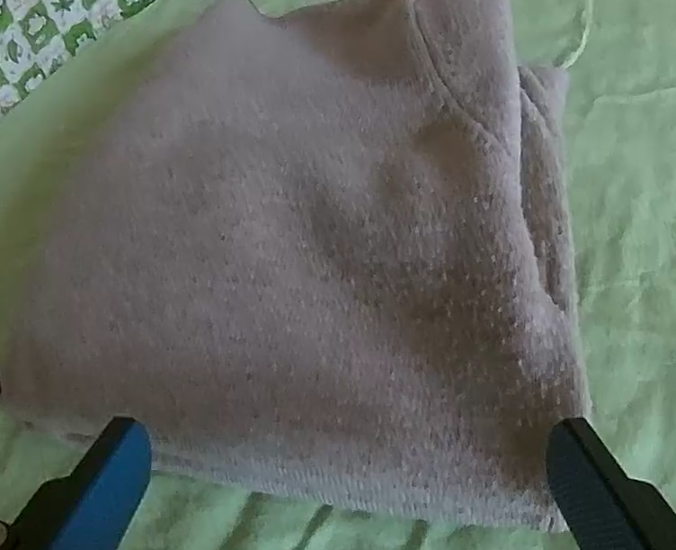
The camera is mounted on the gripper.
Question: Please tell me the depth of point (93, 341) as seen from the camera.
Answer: Looks like 19.3 centimeters.

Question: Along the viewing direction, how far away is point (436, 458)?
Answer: I'd estimate 14.9 centimeters.

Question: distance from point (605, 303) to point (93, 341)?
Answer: Roughly 20.0 centimeters in a straight line.

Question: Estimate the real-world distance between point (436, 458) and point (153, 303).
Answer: Best guess: 11.1 centimeters.

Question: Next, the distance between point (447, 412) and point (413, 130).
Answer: I get 11.8 centimeters.

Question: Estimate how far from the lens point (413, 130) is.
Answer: Approximately 21.9 centimeters.

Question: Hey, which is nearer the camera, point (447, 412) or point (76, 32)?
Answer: That would be point (447, 412).

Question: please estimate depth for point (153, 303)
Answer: Somewhere near 19.2 centimeters.

